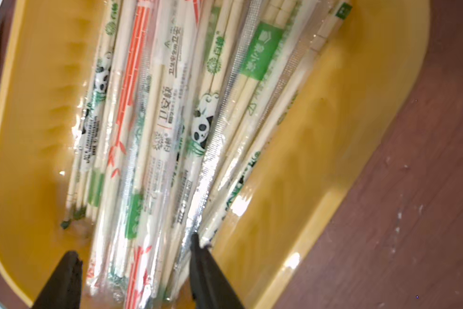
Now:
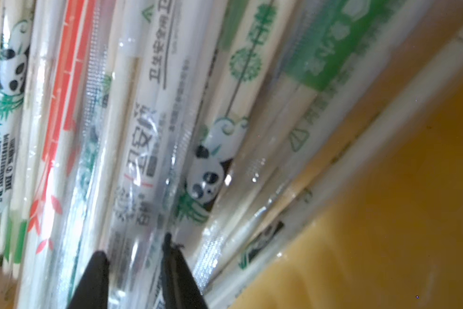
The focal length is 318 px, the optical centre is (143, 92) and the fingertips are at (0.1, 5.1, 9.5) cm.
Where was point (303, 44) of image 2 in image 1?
[245, 56]
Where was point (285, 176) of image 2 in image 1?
[247, 131]
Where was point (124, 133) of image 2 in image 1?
[157, 103]
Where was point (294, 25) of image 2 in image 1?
[238, 46]
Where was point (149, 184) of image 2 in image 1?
[169, 127]
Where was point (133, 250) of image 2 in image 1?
[162, 167]
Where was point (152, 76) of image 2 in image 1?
[170, 72]
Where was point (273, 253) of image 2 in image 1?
[249, 179]
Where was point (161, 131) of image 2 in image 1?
[175, 99]
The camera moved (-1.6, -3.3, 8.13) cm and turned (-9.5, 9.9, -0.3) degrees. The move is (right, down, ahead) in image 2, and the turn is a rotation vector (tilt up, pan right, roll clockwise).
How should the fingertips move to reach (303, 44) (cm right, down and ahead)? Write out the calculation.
Same point in image 1: (245, 56)
Lens distortion: small
With the camera's turn undone = (245, 56) rotated by (9.5, -9.9, 0.3) degrees = (190, 4)
Disparity in x = 190 − 303 = -113 px
Pixels from centre = 190 − 143 = 47 px
Depth = (focal length × move right − pixels from centre × move ahead) / disparity = (318 × (-1.6) − 47 × 8.13) / (-113) = (-508.8 − 382.11) / (-113) = -890.91 / (-113) = 7.9 cm
Right of the camera = (x − centre x) × depth / focal length = (303 − 143) × 7.9 / 318 = 4.0 cm
Down from the camera = (y − centre y) × depth / focal length = (44 − 92) × 7.9 / 318 = -1.2 cm
Offset = (right, down, depth) − fingertips = (4.0, -1.2, 7.9) − (0.1, 5.1, 9.5) = (3.9, -6.3, -1.6) cm
Between the fingers? no
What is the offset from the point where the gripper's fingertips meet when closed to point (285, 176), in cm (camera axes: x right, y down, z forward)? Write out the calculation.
Same point in image 1: (247, 131)
Lens distortion: small
With the camera's turn undone = (247, 131) rotated by (9.5, -9.9, 0.3) degrees = (188, 78)
Disparity in y = 78 − 176 = -98 px
Pixels from centre = 78 − 92 = -14 px
Depth = (focal length × move down − pixels from centre × move ahead) / disparity = (318 × (-3.3) − (-14) × 8.13) / (-98) = (-1049.4 − (-113.82)) / (-98) = -935.58 / (-98) = 9.5 cm
Right of the camera = (x − centre x) × depth / focal length = (285 − 143) × 9.5 / 318 = 4.2 cm
Down from the camera = (y − centre y) × depth / focal length = (176 − 92) × 9.5 / 318 = 2.5 cm
Offset = (right, down, depth) − fingertips = (4.2, 2.5, 9.5) − (0.1, 5.1, 9.5) = (4.1, -2.6, 0.0) cm
Between the fingers? no
